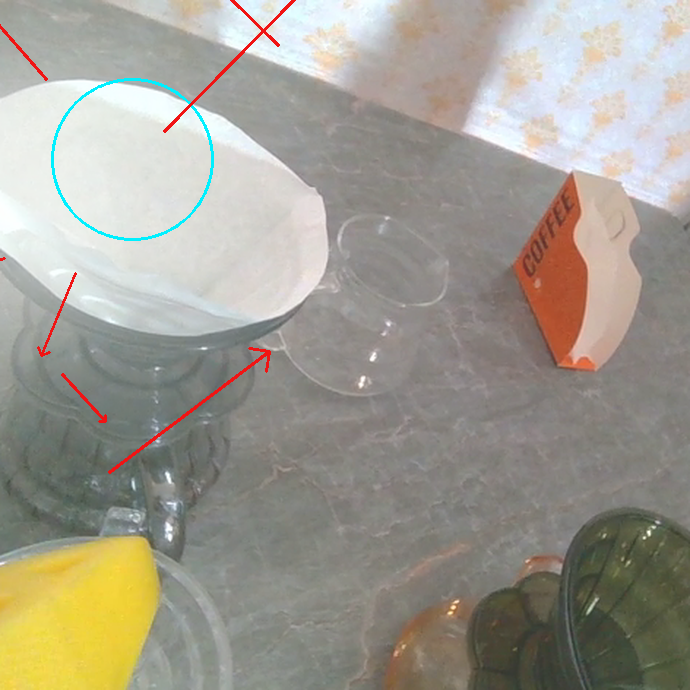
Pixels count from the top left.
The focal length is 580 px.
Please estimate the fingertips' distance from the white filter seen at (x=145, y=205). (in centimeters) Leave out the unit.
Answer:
18.3
